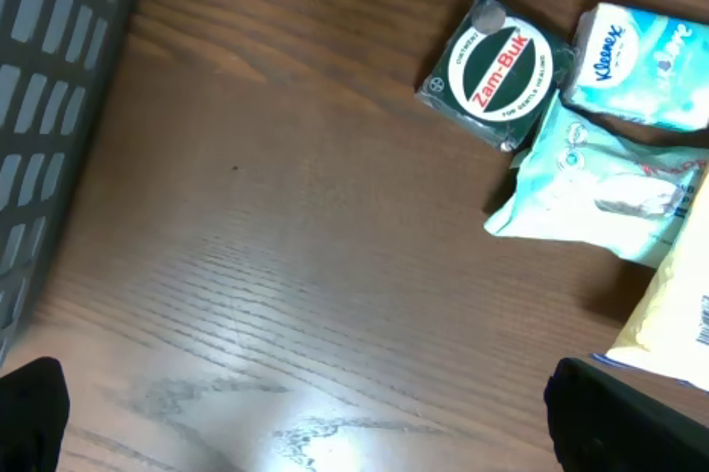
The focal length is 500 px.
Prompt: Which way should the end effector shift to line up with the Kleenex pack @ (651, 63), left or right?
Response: Right

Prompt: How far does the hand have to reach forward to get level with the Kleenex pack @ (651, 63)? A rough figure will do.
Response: 0.20 m

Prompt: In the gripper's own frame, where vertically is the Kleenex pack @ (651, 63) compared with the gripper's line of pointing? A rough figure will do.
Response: 0.03 m up

